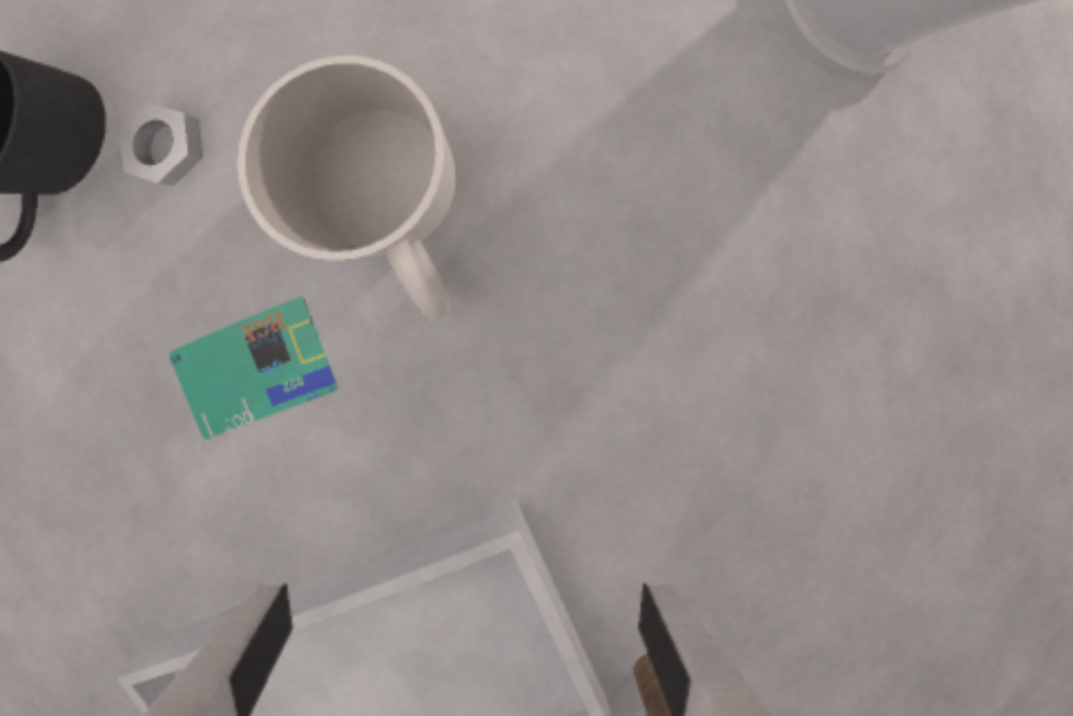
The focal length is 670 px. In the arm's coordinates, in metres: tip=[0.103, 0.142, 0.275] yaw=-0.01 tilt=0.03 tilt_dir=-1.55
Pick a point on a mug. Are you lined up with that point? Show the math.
Mug: at (351, 168)
Spot straight below the gripper: (475, 403)
Offset right in the picture ≈ -0.061 m
Offset up in the picture ≈ 0.124 m
Picture right, in the arm's axes = (cos(yaw), sin(yaw)) = (cos(-0.01), sin(-0.01)) = (1.000, -0.010)
Picture up, in the arm's axes = (-sin(yaw), cos(yaw)) = (0.010, 1.000)
Move = offset right × picture right + offset up × picture up = -0.061 × (1.000, -0.010) + 0.124 × (0.010, 1.000) = (-0.060, 0.125) m
Goal = tip + move = (0.103, 0.142) + (-0.060, 0.125) = (0.043, 0.267) m
Length of the move = √((-0.060)² + 0.125²) = 0.139 m
Lined up (within 0.02 m)? 0.139 ≥ 0.02, so no
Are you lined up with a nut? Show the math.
Nut: at (143, 137)
Spot straight below the gripper: (475, 403)
Offset right in the picture ≈ -0.175 m
Offset up in the picture ≈ 0.152 m
Picture right, in the arm's axes = (cos(yaw), sin(yaw)) = (cos(-0.01), sin(-0.01)) = (1.000, -0.010)
Picture up, in the arm's axes = (-sin(yaw), cos(yaw)) = (0.010, 1.000)
Move = offset right × picture right + offset up × picture up = -0.175 × (1.000, -0.010) + 0.152 × (0.010, 1.000) = (-0.173, 0.154) m
Goal = tip + move = (0.103, 0.142) + (-0.173, 0.154) = (-0.070, 0.296) m
Length of the move = √((-0.173)² + 0.154²) = 0.232 m
Lined up (within 0.02 m)? 0.232 ≥ 0.02, so no
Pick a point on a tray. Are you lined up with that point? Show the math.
Tray: at (404, 685)
Spot straight below the gripper: (475, 403)
Offset right in the picture ≈ -0.046 m
Offset up in the picture ≈ -0.179 m
Picture right, in the arm's axes = (cos(yaw), sin(yaw)) = (cos(-0.01), sin(-0.01)) = (1.000, -0.010)
Picture up, in the arm's axes = (-sin(yaw), cos(yaw)) = (0.010, 1.000)
Move = offset right × picture right + offset up × picture up = -0.046 × (1.000, -0.010) + (-0.179) × (0.010, 1.000) = (-0.048, -0.179) m
Goal = tip + move = (0.103, 0.142) + (-0.048, -0.179) = (0.055, -0.037) m
Length of the move = √((-0.048)² + (-0.179)²) = 0.185 m
Lined up (within 0.02 m)? 0.185 ≥ 0.02, so no
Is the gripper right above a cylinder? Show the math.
Cylinder: at (656, 705)
Spot straight below the gripper: (475, 403)
Offset right in the picture ≈ 0.102 m
Offset up in the picture ≈ -0.161 m
Picture right, in the arm's axes = (cos(yaw), sin(yaw)) = (cos(-0.01), sin(-0.01)) = (1.000, -0.010)
Picture up, in the arm's axes = (-sin(yaw), cos(yaw)) = (0.010, 1.000)
Move = offset right × picture right + offset up × picture up = 0.102 × (1.000, -0.010) + (-0.161) × (0.010, 1.000) = (0.100, -0.162) m
Goal = tip + move = (0.103, 0.142) + (0.100, -0.162) = (0.203, -0.020) m
Length of the move = √(0.100² + (-0.162)²) = 0.190 m
Lined up (within 0.02 m)? 0.190 ≥ 0.02, so no
